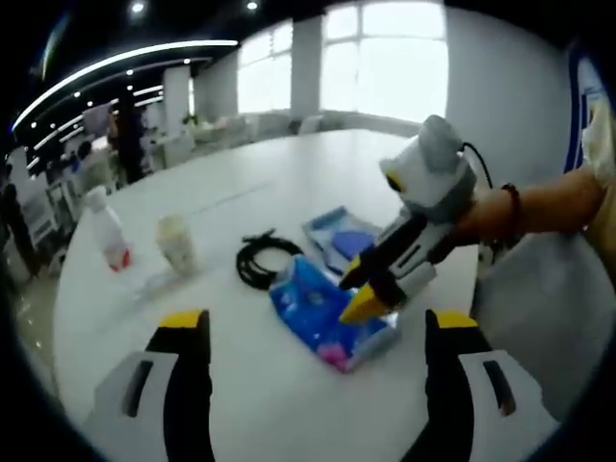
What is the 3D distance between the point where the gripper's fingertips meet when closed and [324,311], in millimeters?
97

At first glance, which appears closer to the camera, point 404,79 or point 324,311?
point 324,311

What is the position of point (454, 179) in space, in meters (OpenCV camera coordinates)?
(0.107, -0.036, 0.129)

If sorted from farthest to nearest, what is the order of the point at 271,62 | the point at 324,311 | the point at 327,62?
the point at 271,62 > the point at 327,62 > the point at 324,311

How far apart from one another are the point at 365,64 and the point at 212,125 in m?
2.435

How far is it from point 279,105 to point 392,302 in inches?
144.86

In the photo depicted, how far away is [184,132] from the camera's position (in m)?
2.381

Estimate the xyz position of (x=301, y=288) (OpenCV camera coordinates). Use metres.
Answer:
(-0.017, 0.073, 0.230)

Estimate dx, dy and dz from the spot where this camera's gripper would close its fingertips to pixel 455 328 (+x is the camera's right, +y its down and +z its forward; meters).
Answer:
(0.067, -0.002, -0.054)

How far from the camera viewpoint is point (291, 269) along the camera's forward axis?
239 mm

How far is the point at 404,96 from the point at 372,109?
47.1 cm

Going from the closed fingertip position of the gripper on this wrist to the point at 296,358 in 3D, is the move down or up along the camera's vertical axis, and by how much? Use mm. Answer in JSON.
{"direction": "down", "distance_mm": 90}

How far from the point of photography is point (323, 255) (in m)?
0.316

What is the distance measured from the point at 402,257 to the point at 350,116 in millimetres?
2700

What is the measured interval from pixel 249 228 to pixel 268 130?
235.1 cm

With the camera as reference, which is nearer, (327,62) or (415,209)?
(415,209)

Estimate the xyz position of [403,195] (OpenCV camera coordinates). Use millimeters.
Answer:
(76, -26, 166)

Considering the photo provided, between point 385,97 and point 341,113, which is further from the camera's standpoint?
point 341,113

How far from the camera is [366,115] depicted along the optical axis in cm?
227.0

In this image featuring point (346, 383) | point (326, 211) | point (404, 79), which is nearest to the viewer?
point (346, 383)

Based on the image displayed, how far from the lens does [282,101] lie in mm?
2994

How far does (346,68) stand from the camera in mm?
2122

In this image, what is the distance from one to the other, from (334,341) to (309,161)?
0.707m

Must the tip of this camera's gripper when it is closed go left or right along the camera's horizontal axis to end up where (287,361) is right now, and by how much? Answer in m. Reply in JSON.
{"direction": "left", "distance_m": 0.028}

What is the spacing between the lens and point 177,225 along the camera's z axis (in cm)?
26.4

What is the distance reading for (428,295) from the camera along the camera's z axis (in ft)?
0.819

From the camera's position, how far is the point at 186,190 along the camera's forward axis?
554 mm
